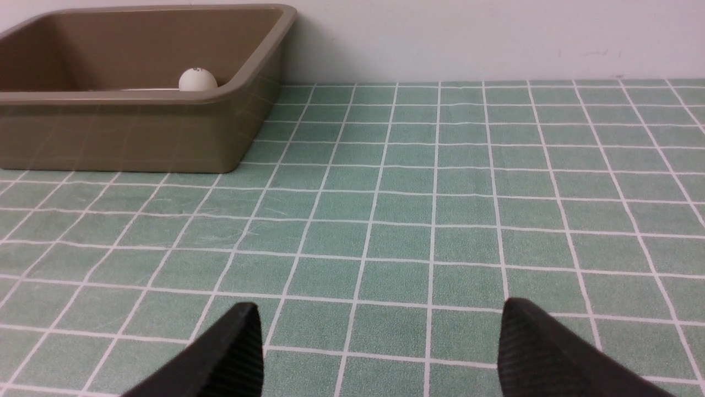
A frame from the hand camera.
(1) Straight-line distance, the spot at pixel (610,225) to the box at pixel (138,132), in millimeters?
Solution: 379
(2) Guess how far the box at pixel (138,132) is from the lens. I need it in millimeters.
Solution: 419
(3) Need to know how much deeper the spot at pixel (624,31) is than the spot at pixel (191,293). I need it in millimeters.
Solution: 179
(4) Measure how much further back the spot at pixel (512,135) is relative to the spot at pixel (329,301). I need it in millimeters.
Solution: 148
(5) Find the distance between the spot at pixel (329,301) and the spot at pixel (512,135). I need it in millimeters.
Solution: 256
(6) Is the spot at pixel (610,225) at less than 700 mm from the camera? Write 1 for yes and 0 for no.
Solution: 1
